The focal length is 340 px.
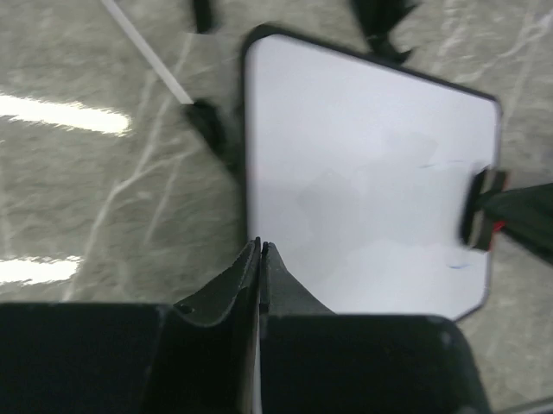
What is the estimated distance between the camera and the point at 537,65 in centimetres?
35.2

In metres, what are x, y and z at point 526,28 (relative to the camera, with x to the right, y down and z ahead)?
(0.254, -0.183, 0.339)

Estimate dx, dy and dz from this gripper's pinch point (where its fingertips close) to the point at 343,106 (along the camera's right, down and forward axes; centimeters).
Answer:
(4.8, -8.1, 5.8)

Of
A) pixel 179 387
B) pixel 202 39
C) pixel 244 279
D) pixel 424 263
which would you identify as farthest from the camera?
pixel 424 263

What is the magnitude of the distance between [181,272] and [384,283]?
0.150 m

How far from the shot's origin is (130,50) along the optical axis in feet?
0.658

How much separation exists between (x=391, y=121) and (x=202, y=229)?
0.153 m

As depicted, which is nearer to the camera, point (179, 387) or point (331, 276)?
point (179, 387)

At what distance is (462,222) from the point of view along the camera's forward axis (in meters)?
0.305

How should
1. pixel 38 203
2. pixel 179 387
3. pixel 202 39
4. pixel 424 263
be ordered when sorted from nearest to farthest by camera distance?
pixel 179 387
pixel 38 203
pixel 202 39
pixel 424 263

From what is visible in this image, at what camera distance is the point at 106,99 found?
19.9cm

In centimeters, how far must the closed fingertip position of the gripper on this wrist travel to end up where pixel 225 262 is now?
9.6

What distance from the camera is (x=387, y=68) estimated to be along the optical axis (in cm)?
23.2

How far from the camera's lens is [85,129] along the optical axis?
196 millimetres

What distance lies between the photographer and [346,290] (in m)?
0.233

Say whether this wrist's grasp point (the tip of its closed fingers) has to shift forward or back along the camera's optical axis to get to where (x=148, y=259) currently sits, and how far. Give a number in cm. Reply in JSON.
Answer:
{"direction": "forward", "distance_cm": 6.9}

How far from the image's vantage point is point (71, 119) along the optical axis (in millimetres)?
193

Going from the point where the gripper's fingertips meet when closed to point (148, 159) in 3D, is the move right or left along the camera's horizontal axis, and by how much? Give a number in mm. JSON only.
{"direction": "left", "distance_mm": 74}

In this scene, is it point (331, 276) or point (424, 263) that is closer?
point (331, 276)

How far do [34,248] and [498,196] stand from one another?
333mm

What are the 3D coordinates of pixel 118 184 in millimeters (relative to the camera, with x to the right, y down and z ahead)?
(-96, -15, 206)

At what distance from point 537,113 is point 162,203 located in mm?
397

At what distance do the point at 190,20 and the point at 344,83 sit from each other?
0.105 meters

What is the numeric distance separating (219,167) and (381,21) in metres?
0.175

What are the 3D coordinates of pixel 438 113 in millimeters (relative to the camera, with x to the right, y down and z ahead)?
(132, -78, 272)

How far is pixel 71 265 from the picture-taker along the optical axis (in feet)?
0.659

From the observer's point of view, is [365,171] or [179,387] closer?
[179,387]
